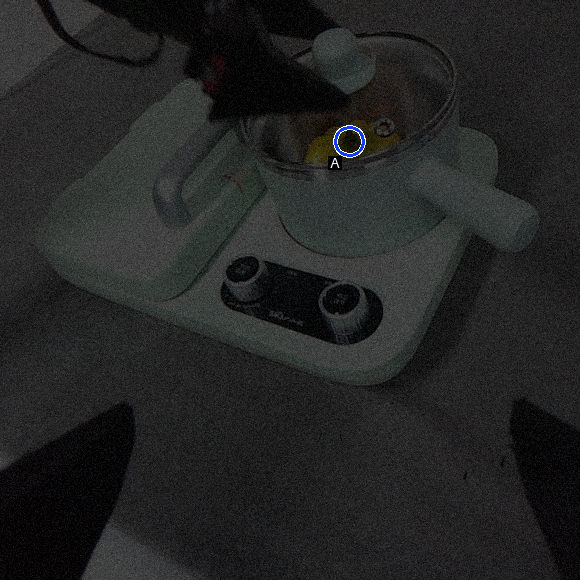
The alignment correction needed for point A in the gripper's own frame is 0.9 in to the right and 1.0 in up.
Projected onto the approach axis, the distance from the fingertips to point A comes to 12.6 in.
